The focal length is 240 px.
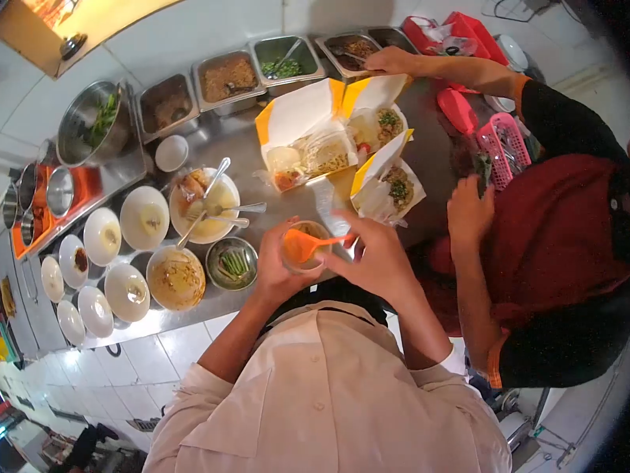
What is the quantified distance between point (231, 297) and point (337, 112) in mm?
506

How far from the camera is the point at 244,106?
1.822ft

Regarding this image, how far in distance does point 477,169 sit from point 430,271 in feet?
1.087

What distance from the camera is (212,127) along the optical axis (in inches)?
23.67

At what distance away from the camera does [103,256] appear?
1.614ft

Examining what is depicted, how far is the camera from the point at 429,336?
30.7cm

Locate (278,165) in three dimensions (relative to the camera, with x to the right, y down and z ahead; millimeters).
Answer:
(-82, -162, 535)

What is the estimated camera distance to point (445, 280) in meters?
0.599

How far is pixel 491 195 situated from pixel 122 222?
857 millimetres

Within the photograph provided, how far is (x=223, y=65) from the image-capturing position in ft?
1.612

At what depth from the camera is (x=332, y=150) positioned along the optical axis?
1.817 ft

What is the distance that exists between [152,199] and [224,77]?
373 millimetres

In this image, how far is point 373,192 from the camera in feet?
1.832

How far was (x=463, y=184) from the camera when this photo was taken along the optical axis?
15.52 inches

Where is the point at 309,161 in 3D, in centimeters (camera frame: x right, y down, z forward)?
(-1.2, -17.7, 55.6)

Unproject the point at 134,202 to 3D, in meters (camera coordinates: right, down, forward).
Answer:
(-0.474, -0.091, 0.508)
